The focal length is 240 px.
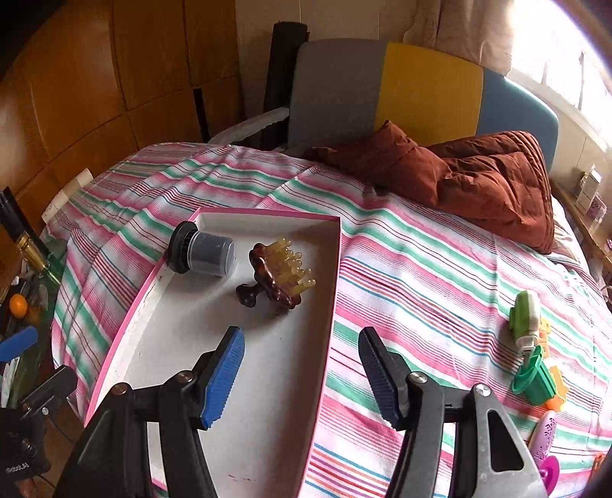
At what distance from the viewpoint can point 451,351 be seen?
18.5cm

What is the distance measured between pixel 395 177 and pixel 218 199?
0.921 ft

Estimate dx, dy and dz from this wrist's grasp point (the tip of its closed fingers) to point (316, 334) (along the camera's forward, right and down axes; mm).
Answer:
(70, 13, 22)

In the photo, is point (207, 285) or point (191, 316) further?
point (207, 285)

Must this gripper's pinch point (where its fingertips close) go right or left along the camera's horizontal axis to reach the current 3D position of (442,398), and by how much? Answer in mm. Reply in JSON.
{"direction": "right", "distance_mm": 47}

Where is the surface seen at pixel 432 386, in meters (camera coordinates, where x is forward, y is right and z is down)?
(0.066, 0.047, 0.042)

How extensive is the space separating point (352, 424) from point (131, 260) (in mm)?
335

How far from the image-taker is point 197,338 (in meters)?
0.197

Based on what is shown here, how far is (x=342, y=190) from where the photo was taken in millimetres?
350

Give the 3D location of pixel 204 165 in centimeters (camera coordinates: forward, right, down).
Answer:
(43.4, -20.3, -21.4)

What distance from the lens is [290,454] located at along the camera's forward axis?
0.133m

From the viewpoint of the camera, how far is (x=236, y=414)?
0.154m

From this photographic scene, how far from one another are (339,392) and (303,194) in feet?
0.915

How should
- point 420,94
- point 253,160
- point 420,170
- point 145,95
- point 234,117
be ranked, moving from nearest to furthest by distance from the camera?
point 420,170 → point 253,160 → point 420,94 → point 145,95 → point 234,117

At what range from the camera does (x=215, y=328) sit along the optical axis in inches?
8.05

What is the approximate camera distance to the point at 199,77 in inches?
31.70

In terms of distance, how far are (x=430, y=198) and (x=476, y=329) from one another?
8.07 inches

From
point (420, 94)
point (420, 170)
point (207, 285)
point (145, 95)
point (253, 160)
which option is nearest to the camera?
point (207, 285)

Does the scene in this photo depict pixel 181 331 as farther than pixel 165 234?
No

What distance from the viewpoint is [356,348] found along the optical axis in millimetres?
190

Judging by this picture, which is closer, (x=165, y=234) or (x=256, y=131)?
(x=165, y=234)

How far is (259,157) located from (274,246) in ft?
1.103

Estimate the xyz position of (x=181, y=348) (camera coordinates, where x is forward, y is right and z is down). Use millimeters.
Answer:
(190, -111, 76)

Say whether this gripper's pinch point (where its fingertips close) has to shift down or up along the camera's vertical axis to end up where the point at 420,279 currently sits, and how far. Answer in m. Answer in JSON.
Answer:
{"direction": "up", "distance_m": 0.023}

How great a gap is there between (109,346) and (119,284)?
0.094 m

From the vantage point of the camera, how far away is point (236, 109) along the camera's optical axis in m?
1.132

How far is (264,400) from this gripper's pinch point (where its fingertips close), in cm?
8.1
